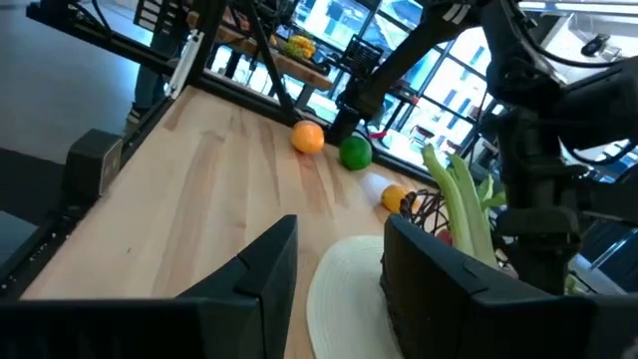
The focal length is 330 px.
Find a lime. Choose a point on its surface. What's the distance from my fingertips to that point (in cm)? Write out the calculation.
Where the fingertips would meet: at (347, 235), depth ≈ 10.9 cm
Lime: at (355, 150), depth ≈ 68.7 cm
Forward = object depth − fingertip depth = 68.7 − 10.9 = 57.8 cm
Right of the fingertips ≈ 7.2 cm
Down from the fingertips ≈ -8.2 cm
Straight-line distance = √(forward² + right² + down²) = √(57.8² + 7.2² + (-8.2)²) = 58.8 cm
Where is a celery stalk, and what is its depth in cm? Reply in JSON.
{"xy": [460, 228], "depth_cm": 37.8}
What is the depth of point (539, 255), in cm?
28.8
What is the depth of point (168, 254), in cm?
29.0
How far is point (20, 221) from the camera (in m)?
0.248
